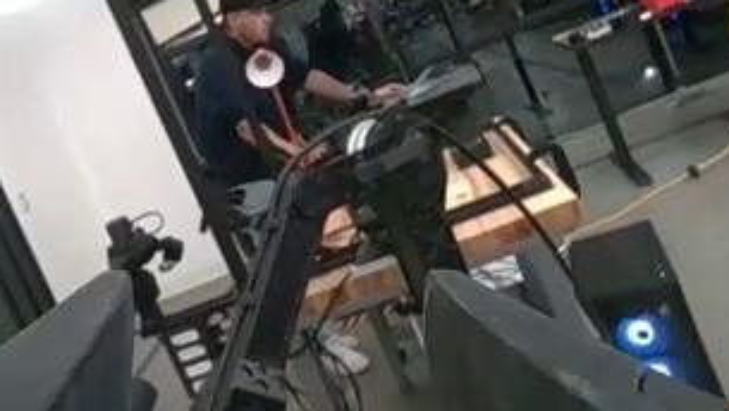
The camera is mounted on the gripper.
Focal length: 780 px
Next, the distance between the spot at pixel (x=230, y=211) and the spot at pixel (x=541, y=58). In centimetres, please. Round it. 322
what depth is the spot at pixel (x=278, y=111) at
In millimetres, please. 2566
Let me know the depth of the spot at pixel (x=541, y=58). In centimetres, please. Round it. 474
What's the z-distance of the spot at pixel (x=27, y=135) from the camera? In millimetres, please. 3721
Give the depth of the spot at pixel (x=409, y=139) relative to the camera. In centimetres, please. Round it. 61
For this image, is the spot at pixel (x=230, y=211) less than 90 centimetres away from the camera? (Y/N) N.
